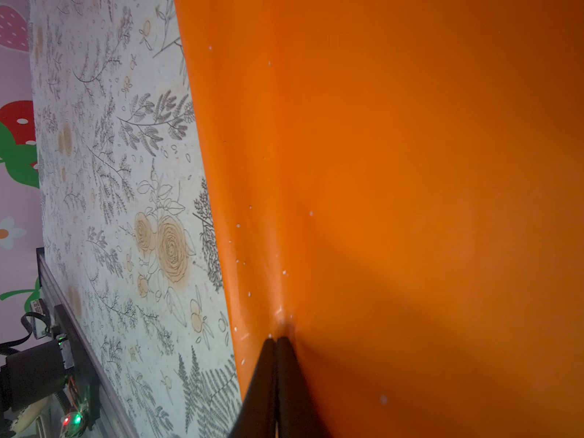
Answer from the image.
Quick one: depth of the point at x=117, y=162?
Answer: 8 inches.
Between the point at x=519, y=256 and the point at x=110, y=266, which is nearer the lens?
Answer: The point at x=519, y=256.
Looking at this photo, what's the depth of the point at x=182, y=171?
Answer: 5 inches.
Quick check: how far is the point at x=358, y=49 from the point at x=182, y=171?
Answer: 4 inches.
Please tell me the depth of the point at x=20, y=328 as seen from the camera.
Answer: 20 inches.
